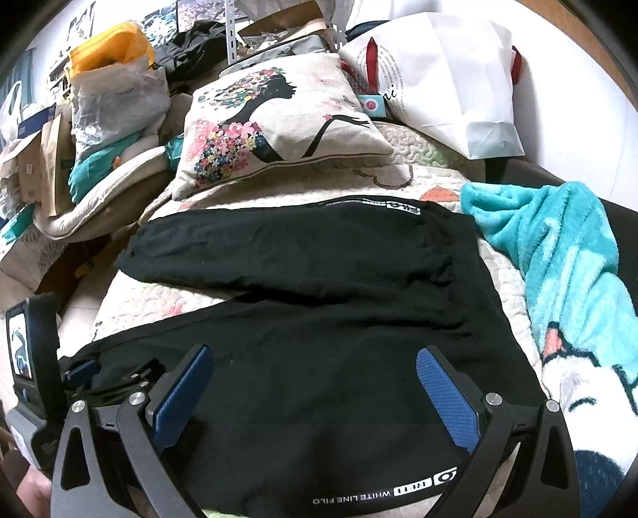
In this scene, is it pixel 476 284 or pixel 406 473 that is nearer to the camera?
pixel 406 473

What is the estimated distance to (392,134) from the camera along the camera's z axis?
0.465 meters

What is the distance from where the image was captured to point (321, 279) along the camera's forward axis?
0.230 metres

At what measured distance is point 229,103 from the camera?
34.1 centimetres

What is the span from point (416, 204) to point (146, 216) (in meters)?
0.539

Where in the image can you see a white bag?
[447,80]

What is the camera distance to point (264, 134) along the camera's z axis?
1.092 ft

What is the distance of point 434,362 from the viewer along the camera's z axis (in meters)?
0.092

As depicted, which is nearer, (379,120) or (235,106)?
(235,106)

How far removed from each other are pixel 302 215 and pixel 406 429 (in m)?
0.261

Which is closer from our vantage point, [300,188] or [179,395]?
[179,395]

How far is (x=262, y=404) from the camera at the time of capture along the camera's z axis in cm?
17.1

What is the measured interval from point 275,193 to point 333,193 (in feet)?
0.324

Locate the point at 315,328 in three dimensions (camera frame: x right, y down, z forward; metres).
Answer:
(0.000, 0.048, 0.215)

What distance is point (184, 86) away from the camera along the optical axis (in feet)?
2.166

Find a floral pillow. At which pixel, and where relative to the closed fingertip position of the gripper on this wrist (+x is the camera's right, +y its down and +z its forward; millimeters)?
(275, 124), offset (-63, -273, 200)

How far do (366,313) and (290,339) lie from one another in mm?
72

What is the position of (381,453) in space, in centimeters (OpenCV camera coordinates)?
(4.7, 12.8, 13.7)

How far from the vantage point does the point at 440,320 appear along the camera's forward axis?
203 millimetres

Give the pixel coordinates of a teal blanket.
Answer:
(558, 255)
